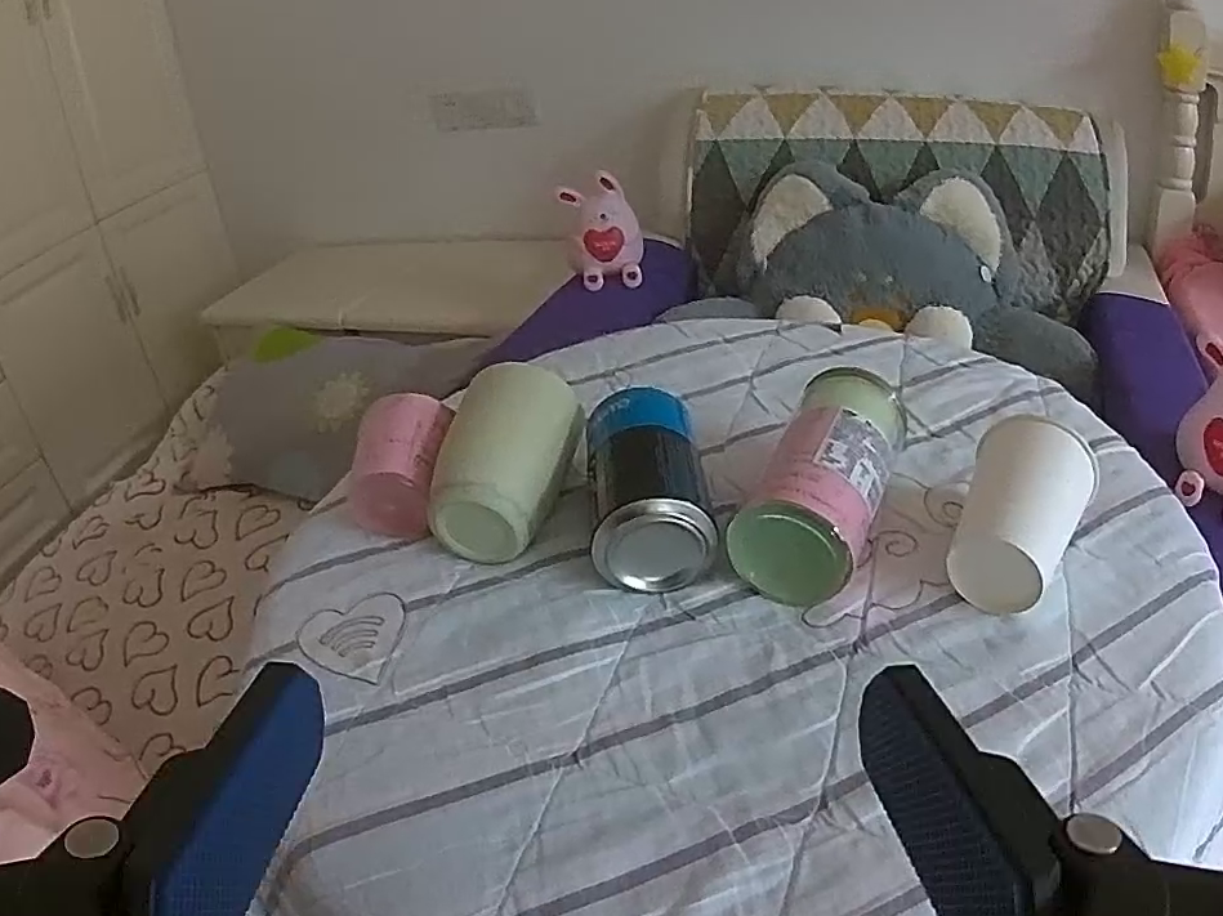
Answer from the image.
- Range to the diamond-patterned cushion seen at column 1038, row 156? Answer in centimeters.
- 97.8 cm
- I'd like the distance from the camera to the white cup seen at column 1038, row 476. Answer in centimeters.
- 35.0 cm
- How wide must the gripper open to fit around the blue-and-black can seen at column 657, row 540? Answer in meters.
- 0.058 m
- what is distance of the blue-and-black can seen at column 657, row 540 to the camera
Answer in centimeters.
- 39.4 cm
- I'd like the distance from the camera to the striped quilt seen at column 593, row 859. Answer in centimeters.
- 28.9 cm
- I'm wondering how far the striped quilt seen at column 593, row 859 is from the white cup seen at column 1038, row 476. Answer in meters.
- 0.274 m
